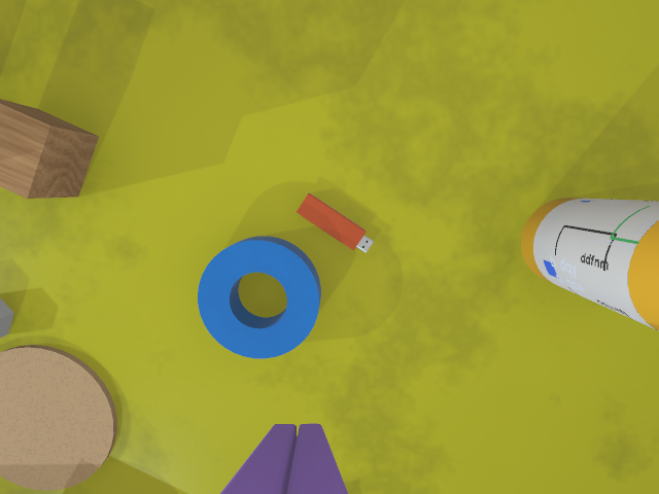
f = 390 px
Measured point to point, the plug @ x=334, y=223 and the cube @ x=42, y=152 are 14.8 centimetres apart.
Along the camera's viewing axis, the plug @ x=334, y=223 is 21.9 centimetres out.
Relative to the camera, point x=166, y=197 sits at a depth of 22.7 centimetres.
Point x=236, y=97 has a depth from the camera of 21.7 centimetres.
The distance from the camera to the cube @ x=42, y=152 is 18.8 centimetres.
